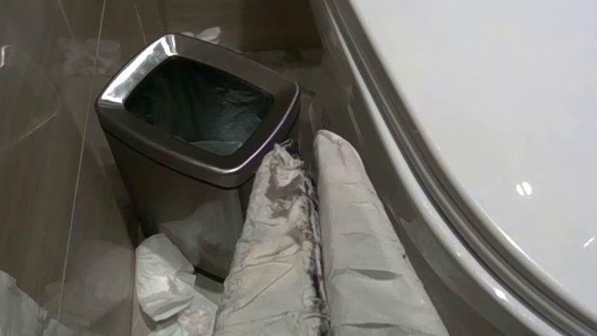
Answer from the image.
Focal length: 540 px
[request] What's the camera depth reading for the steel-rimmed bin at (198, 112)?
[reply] 75.6 cm from the camera.
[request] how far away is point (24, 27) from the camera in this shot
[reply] I'd say 47.0 cm.
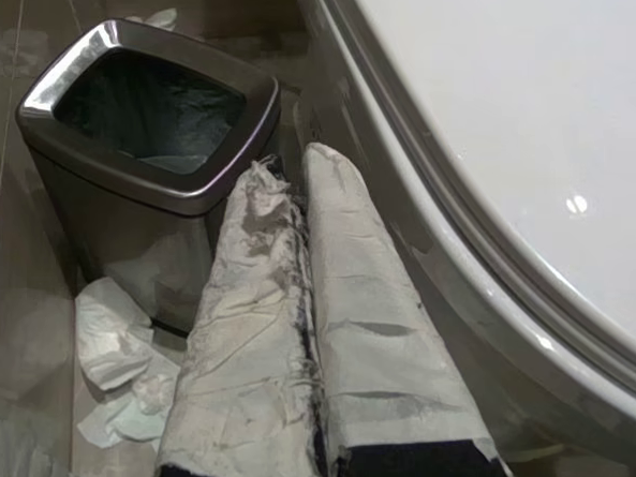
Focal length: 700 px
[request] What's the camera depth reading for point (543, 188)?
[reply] 40.6 cm from the camera.
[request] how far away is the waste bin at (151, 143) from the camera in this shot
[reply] I'd say 76.0 cm.
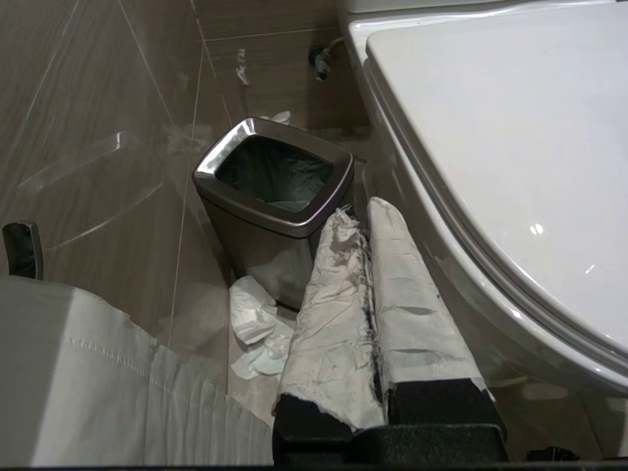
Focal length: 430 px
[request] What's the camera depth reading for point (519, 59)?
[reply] 50.4 cm from the camera.
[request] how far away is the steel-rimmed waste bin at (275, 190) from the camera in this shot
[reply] I'd say 77.7 cm.
